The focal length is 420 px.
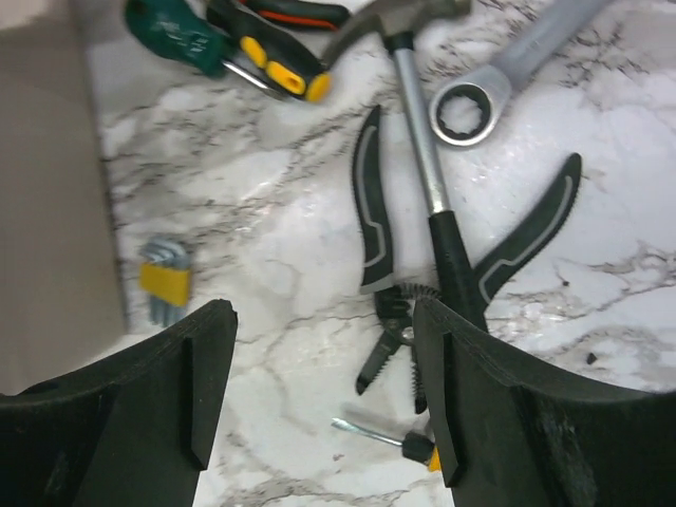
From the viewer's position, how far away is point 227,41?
22.4 centimetres

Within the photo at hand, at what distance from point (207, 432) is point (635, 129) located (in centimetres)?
24.1

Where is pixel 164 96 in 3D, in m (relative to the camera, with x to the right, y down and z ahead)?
(-0.109, -0.098, 0.254)

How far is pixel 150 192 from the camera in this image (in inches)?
10.38

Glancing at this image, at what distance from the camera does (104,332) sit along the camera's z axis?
24.6cm

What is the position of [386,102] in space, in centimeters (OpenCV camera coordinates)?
(2.5, -8.6, 23.2)

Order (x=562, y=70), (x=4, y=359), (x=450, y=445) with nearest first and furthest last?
(x=450, y=445)
(x=4, y=359)
(x=562, y=70)

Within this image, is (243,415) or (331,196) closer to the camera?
(331,196)

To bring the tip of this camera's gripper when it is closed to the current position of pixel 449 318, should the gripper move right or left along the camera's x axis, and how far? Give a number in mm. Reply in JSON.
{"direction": "right", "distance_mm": 37}

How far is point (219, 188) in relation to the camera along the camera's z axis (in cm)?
25.5

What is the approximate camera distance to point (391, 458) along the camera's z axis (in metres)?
0.256

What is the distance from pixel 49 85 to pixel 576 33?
277mm

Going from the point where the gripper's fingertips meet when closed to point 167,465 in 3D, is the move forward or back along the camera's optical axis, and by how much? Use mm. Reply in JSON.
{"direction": "back", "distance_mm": 59}

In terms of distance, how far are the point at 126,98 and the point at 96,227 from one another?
0.084 meters

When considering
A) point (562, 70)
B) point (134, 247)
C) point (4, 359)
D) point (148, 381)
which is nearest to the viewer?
point (148, 381)

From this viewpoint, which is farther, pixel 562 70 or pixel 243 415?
pixel 243 415

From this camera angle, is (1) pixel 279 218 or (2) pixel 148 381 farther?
(1) pixel 279 218

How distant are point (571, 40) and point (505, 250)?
113mm

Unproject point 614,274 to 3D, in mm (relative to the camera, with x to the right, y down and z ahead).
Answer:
(147, 10, 221)

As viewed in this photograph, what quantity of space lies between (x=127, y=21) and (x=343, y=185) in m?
0.148

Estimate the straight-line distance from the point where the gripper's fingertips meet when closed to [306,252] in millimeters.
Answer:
104

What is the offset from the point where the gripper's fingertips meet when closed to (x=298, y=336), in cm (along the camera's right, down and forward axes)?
(-2.0, 3.0, 10.8)

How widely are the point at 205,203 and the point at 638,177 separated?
9.60 inches

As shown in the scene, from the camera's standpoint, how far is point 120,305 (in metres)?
0.266

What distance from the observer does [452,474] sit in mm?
102

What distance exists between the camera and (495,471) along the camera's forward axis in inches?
2.90

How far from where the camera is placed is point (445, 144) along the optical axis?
22.8 cm
